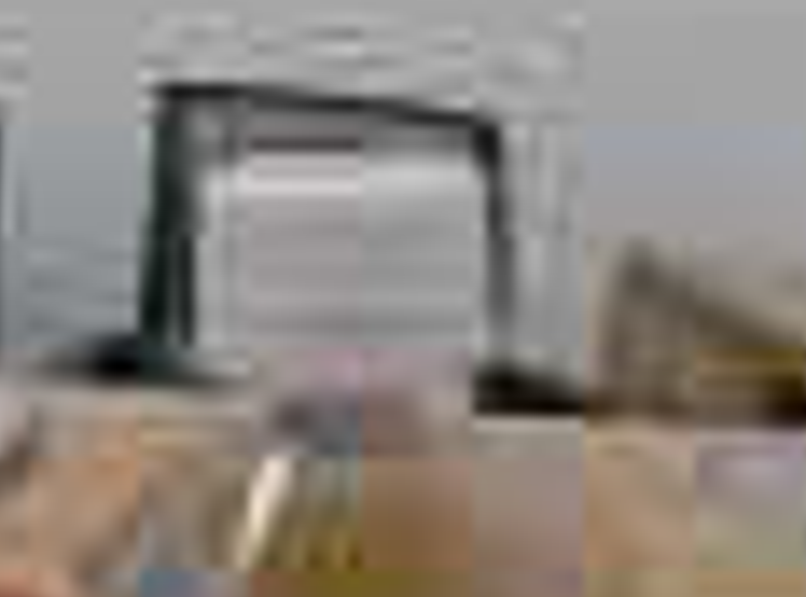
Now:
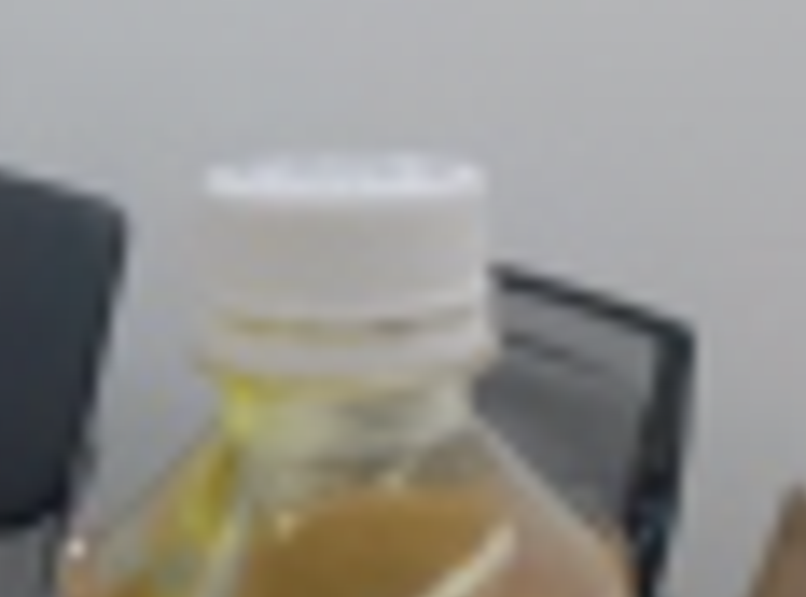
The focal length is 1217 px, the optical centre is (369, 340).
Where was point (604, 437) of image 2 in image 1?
hidden
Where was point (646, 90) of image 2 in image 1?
out of view
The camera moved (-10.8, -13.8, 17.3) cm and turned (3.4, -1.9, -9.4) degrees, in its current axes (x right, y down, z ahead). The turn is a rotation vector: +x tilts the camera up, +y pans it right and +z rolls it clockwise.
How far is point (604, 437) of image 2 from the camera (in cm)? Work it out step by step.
Same point in image 1: hidden, so can't triangulate
Estimated depth ≈ 119.8 cm
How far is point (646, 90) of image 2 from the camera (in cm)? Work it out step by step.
Same point in image 1: out of view, so can't triangulate
Estimated depth ≈ 153.9 cm
